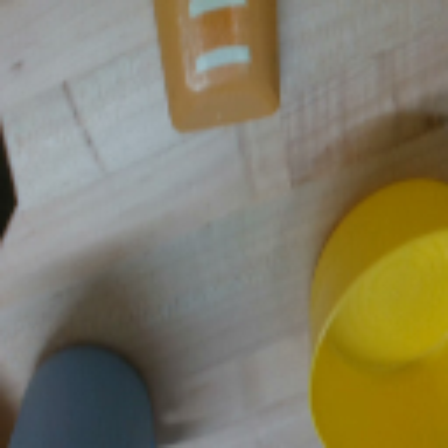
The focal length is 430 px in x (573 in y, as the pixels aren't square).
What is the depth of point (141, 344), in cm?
23.5
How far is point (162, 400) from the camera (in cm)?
25.5
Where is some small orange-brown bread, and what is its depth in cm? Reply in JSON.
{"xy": [218, 57], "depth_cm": 15.3}
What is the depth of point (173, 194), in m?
0.20
